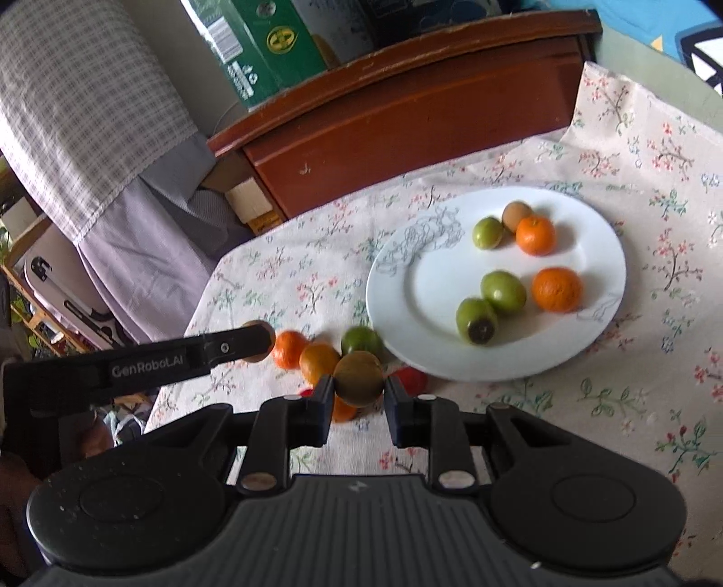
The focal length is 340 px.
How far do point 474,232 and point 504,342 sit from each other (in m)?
0.104

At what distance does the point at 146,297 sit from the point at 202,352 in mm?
587

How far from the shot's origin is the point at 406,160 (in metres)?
0.379

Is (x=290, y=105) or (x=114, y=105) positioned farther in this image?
(x=114, y=105)

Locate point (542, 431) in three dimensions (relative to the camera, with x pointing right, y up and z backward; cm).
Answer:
(4.6, -3.2, -7.1)

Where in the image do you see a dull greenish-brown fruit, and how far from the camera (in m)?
(358, 378), 0.139 m

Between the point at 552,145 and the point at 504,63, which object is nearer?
the point at 504,63

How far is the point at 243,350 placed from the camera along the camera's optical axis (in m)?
0.163

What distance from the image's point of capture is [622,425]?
132 millimetres

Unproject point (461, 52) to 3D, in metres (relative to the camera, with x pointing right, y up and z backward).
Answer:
(0.106, 0.255, -0.259)

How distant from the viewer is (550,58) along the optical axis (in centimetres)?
25.2

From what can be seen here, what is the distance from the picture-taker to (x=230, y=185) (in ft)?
1.992

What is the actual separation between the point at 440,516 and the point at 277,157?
1.376 feet

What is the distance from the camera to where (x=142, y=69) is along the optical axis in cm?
44.0

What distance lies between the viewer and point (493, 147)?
0.350 m

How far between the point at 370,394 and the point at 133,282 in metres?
0.635

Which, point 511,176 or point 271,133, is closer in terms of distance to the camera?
point 511,176

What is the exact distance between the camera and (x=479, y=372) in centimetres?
18.5
